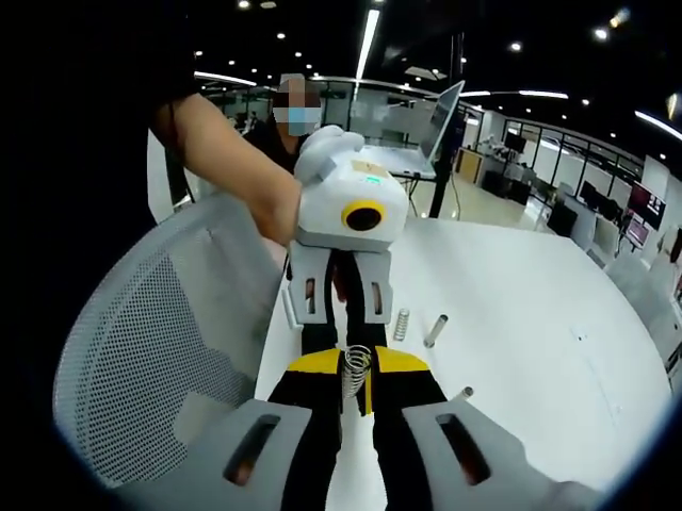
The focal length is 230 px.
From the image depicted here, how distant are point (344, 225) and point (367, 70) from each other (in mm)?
5886

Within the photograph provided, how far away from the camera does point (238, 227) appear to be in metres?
0.297

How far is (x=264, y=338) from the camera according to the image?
29.5 cm

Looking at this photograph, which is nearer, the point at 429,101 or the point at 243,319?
the point at 243,319

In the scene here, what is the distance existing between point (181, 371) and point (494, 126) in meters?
6.847

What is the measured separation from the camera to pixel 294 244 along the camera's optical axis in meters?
0.166

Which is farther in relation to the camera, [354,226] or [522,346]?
[522,346]

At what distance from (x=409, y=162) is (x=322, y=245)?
498 mm

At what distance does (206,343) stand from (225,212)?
17.3cm

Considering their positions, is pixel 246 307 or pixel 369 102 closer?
pixel 246 307

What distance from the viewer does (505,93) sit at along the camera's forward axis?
3.292m

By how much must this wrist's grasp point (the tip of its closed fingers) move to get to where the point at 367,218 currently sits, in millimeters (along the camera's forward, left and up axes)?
(19, -7, 83)

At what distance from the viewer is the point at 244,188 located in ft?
0.709

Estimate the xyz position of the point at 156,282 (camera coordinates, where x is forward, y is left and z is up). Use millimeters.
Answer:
(160, 191, -30)

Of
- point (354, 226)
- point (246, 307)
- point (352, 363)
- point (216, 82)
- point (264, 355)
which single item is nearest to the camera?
point (352, 363)

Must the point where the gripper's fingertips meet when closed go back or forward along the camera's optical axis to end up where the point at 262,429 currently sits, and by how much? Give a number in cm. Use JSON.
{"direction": "back", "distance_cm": 7.7}

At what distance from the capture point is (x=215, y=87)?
3840mm

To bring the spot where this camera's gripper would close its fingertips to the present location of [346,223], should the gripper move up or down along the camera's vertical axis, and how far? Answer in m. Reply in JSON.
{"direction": "up", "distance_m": 0.081}

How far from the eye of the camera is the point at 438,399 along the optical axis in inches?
2.39

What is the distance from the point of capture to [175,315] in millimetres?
174

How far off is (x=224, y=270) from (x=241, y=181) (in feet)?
0.390

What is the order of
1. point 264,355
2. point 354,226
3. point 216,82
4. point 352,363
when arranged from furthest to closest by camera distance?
1. point 216,82
2. point 264,355
3. point 354,226
4. point 352,363

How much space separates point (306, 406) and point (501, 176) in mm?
5047

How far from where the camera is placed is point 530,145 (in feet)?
12.349

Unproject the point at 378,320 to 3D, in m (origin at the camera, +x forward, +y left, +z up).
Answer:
(0.162, -0.022, -0.051)

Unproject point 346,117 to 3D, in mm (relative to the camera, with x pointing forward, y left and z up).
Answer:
(4819, 70, 3270)

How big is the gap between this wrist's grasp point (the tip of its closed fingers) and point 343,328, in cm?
18.1
